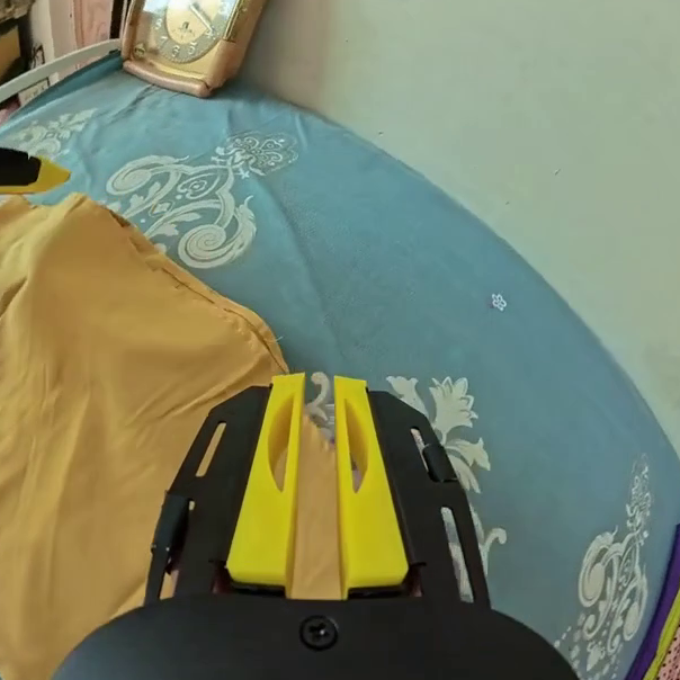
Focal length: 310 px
[request] Which one is farther, camera-wise: the spot at pixel x=252, y=280 or the spot at pixel x=136, y=372?
[reply] spot at pixel x=252, y=280
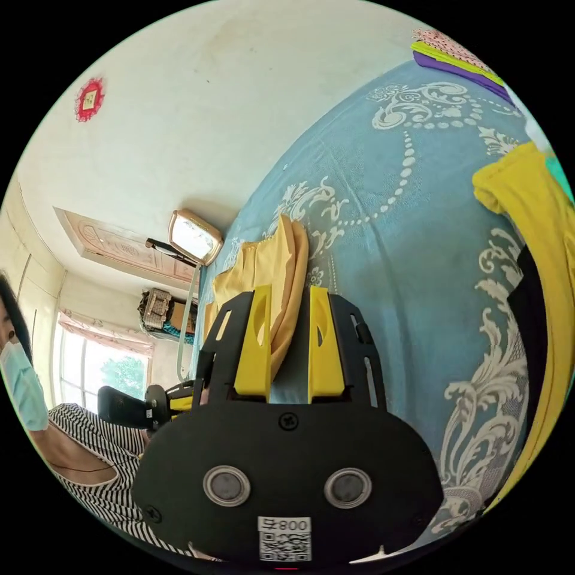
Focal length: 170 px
[request] Which one is farther, camera-wise: the spot at pixel x=432, y=314 or the spot at pixel x=377, y=309?
[reply] spot at pixel x=377, y=309
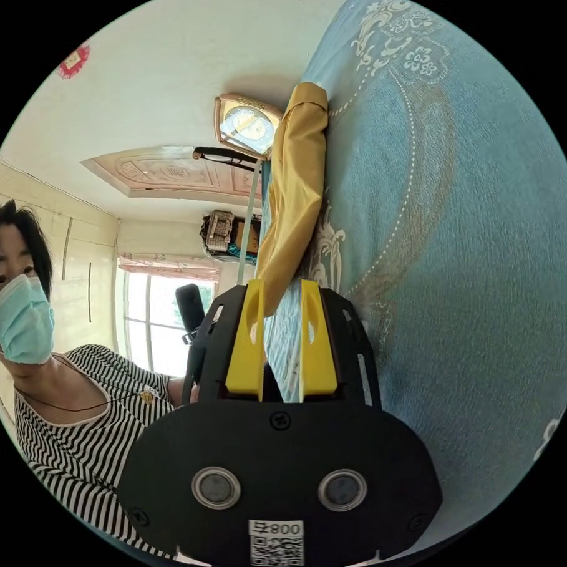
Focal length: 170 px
[request] Which one is farther, camera-wise: the spot at pixel x=229, y=198 or the spot at pixel x=312, y=372?
[reply] spot at pixel x=229, y=198
